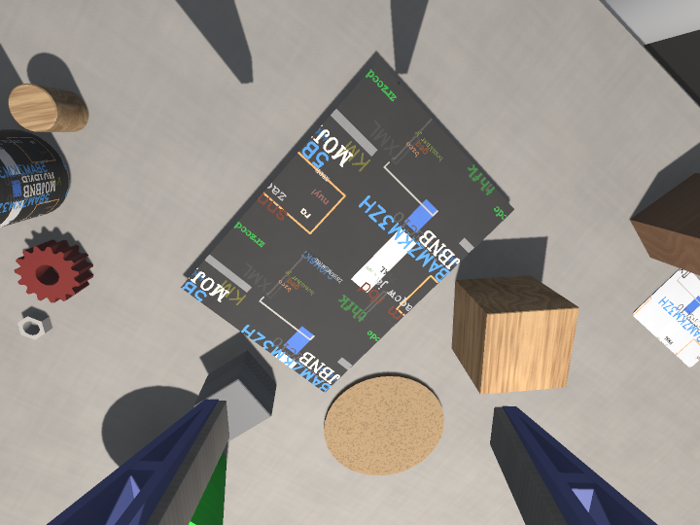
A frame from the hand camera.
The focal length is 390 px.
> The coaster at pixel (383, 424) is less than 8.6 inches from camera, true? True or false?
False
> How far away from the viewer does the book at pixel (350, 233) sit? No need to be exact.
10 inches
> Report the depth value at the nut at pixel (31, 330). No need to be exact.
11 inches
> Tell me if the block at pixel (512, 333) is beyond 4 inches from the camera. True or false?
True
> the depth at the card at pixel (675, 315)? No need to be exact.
13 inches
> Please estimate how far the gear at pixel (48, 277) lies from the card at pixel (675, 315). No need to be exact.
19 inches
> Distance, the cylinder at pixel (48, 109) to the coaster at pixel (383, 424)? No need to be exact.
12 inches
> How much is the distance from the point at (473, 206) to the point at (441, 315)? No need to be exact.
3 inches
